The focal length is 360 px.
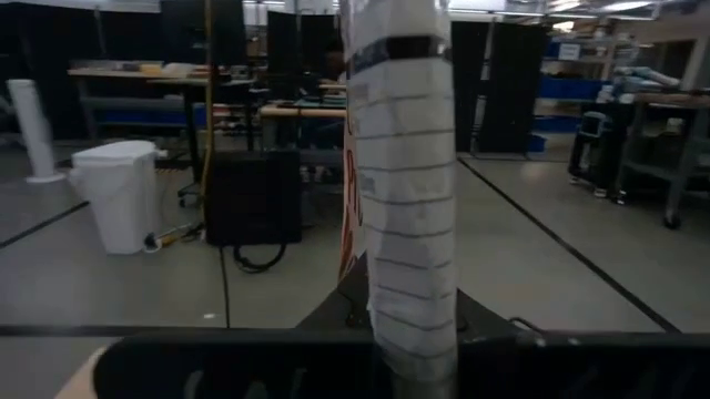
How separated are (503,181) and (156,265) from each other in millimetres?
3359

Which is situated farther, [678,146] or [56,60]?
[56,60]

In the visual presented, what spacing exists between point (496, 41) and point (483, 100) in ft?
2.244

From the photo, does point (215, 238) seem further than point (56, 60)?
No

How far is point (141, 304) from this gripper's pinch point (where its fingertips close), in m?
2.024

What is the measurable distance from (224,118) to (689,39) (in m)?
5.191

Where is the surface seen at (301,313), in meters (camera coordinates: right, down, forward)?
(-0.273, 0.532, 1.738)

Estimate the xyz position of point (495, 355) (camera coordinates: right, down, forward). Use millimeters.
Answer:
(17, 19, 44)

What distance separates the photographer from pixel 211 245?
2.311 metres

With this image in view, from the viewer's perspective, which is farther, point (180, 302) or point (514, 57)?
point (514, 57)

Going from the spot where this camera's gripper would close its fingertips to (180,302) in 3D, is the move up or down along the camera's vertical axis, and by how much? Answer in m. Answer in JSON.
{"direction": "down", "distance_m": 0.472}

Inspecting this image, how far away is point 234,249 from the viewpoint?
2.216 metres

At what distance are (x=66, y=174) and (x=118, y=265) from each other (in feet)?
6.675

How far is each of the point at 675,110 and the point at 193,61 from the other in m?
4.004

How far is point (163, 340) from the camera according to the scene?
0.116 ft

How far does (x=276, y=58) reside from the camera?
10.945 feet

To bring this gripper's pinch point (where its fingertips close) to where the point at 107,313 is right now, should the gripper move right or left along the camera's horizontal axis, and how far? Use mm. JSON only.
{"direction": "left", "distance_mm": 1191}

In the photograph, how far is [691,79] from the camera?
3.431m

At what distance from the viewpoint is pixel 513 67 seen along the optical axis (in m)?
4.362

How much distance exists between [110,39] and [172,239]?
2773 mm

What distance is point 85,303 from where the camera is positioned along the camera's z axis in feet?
5.710

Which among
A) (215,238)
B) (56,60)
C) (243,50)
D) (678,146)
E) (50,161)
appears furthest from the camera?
(56,60)

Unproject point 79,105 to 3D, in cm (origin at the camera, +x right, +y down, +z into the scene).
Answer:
(-303.3, -106.5, 387.2)

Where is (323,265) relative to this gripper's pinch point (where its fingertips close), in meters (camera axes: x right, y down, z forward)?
(-0.214, 0.353, 2.045)

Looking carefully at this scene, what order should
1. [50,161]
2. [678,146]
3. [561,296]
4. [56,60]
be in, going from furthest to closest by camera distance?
[56,60], [50,161], [678,146], [561,296]

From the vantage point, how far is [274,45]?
10.974 ft

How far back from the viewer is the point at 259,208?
221.9cm
